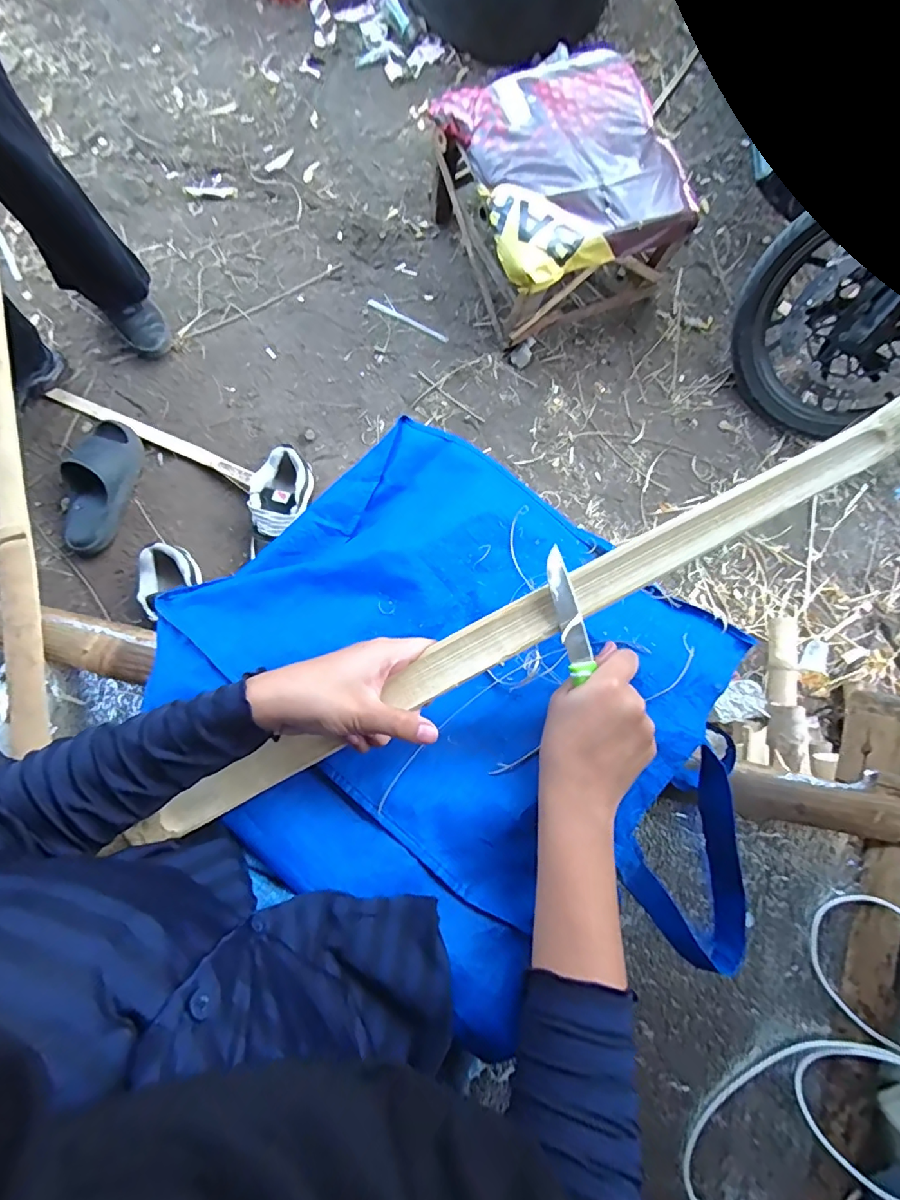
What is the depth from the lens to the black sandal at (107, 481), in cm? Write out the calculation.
Edge pixels: (121, 423), (71, 552)
Real size across the view ≈ 29.2 cm
Apparent size = √((121 - 71)² + (552 - 423)²) = 138 px
Focal length ≈ 510 px
Depth = focal length × real size / apparent size = 510 × 29.2 / 138 = 107.9 cm
